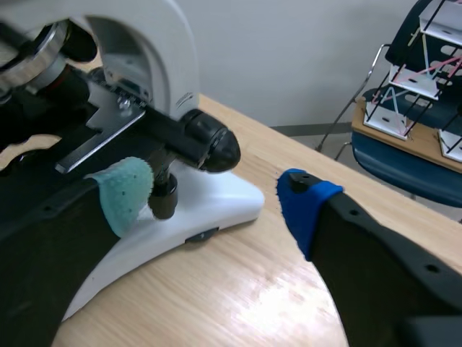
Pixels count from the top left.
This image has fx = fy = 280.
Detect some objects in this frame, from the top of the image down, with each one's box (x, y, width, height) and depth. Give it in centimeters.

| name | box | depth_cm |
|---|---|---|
| dark blue chair | [317, 0, 145, 208] | 96.2 |
| wooden board | [352, 98, 110, 75] | 105.0 |

